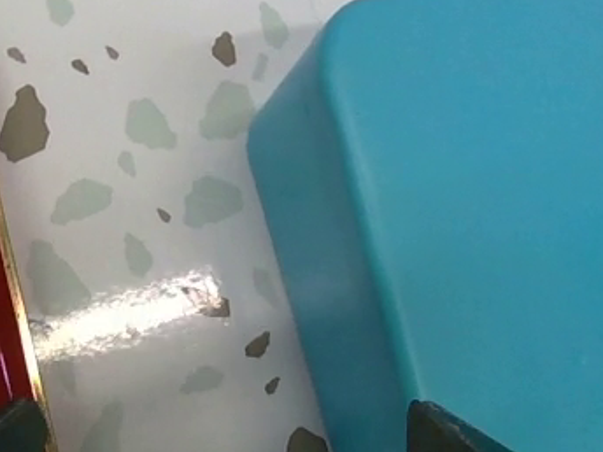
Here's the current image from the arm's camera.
### Along the viewing direction, how far away is the surface at (290, 333)?
A: 42.6cm
B: 6.4cm
C: 12.0cm
D: 22.6cm
D: 22.6cm

### Out of the surface at (390, 148) and the surface at (195, 62), which is closer in?
A: the surface at (195, 62)
B: the surface at (390, 148)
B: the surface at (390, 148)

### Next: the surface at (148, 272) or the surface at (388, 302), which is closer to the camera?
A: the surface at (148, 272)
B: the surface at (388, 302)
B: the surface at (388, 302)

### What distance separates the surface at (202, 247) from the camera?
A: 22.2cm
B: 45.3cm
C: 31.7cm
A: 22.2cm

### Please tell me the depth of the surface at (447, 56) as seen from the camera.
A: 18.6cm
B: 12.5cm
A: 18.6cm

